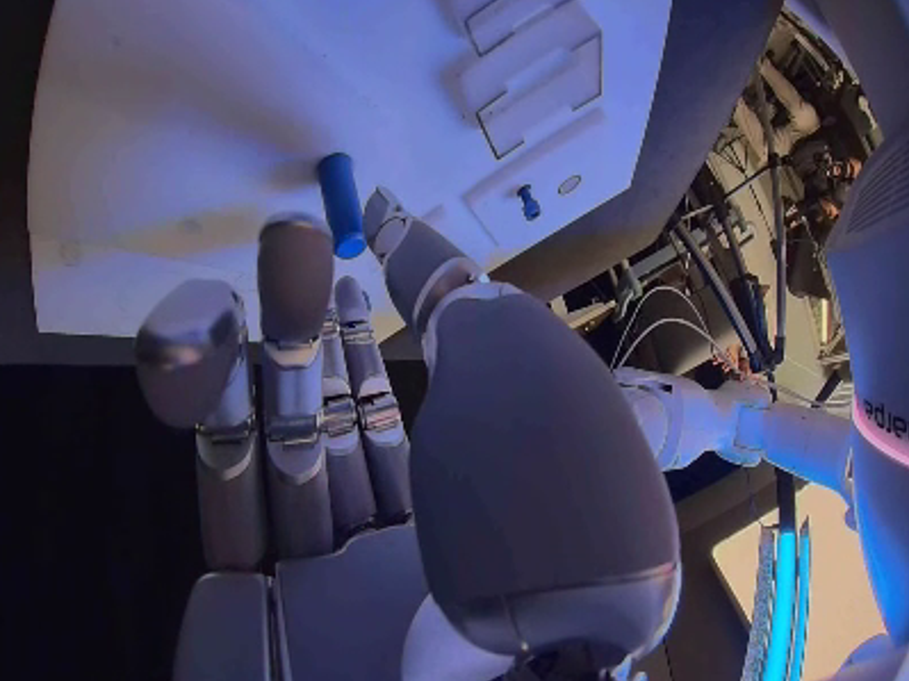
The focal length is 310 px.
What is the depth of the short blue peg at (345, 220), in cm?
12.8
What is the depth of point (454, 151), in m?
0.168
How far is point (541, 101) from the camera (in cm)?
13.5
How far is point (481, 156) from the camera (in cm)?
18.1
